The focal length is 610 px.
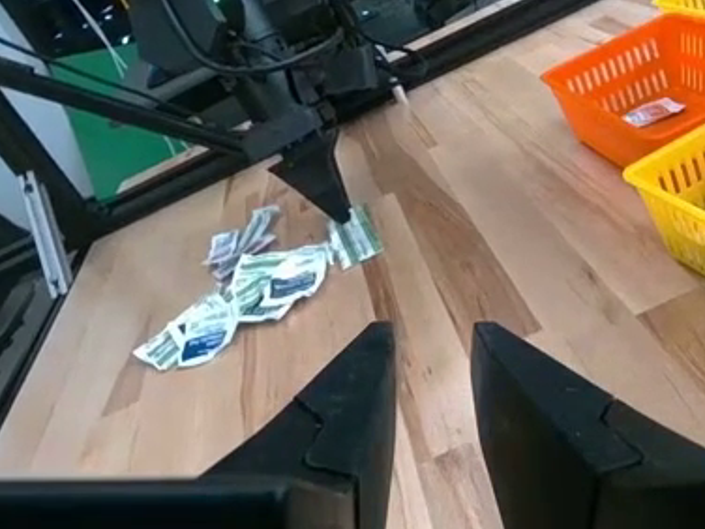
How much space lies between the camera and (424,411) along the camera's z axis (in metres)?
0.325

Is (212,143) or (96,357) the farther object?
(212,143)

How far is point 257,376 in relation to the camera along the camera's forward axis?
0.411m

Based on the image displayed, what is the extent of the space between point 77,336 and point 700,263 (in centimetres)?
51.2

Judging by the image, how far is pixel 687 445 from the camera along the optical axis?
6.2 centimetres

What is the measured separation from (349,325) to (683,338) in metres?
0.204

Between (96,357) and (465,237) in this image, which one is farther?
(96,357)

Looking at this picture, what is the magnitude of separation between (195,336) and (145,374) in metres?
0.047

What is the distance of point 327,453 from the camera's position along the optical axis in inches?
2.47

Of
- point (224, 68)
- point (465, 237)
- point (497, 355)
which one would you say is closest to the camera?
point (497, 355)

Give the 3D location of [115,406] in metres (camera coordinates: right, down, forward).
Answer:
(-0.173, 0.103, 0.456)

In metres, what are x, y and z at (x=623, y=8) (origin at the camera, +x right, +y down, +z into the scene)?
(0.300, -0.283, 0.644)

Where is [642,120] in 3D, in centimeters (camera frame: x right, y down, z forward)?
(21.6, -10.7, 43.8)

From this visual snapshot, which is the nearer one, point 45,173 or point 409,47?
point 45,173

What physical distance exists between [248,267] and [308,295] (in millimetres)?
87

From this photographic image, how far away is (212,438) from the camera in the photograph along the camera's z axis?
381 millimetres

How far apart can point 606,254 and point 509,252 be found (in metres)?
0.064

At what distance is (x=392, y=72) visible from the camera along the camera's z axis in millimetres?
710

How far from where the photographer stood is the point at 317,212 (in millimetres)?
564

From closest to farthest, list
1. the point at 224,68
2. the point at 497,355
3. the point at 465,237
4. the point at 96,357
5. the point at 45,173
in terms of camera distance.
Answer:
the point at 497,355 < the point at 224,68 < the point at 465,237 < the point at 96,357 < the point at 45,173

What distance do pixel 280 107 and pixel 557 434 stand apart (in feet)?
1.393

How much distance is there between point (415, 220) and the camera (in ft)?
1.572

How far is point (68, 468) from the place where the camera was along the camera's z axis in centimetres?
42.1
